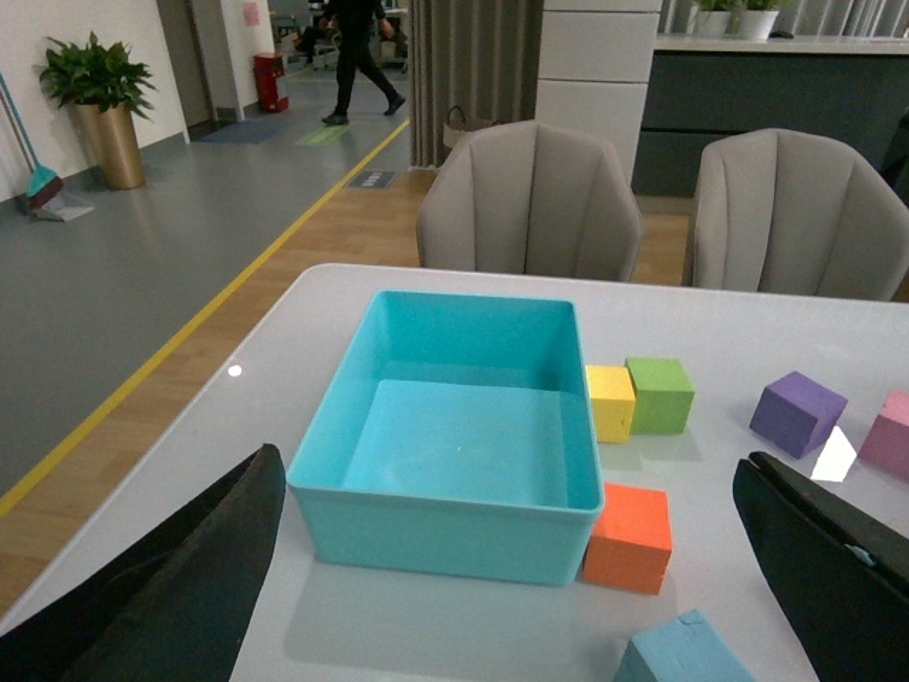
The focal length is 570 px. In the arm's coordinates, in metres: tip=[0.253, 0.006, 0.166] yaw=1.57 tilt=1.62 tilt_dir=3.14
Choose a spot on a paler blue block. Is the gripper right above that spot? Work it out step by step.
Paler blue block: pixel (685, 655)
Where the gripper would land: below the picture
Offset right in the picture ≈ 0.147 m
Offset up in the picture ≈ 0.148 m
Picture right, in the arm's axes = (cos(yaw), sin(yaw)) = (cos(1.57), sin(1.57)) = (0.001, 1.000)
Picture up, in the arm's axes = (-sin(yaw), cos(yaw)) = (-1.000, 0.001)
Move = offset right · picture right + offset up · picture up = 0.147 · (0.001, 1.000) + 0.148 · (-1.000, 0.001) = (-0.148, 0.147) m
Target = tip + move = (0.253, 0.006) + (-0.148, 0.147) = (0.105, 0.153) m
Distance to move = √((-0.148)² + 0.147²) = 0.209 m
Lined up (within 0.02 m)? 0.209 ≥ 0.02, so no
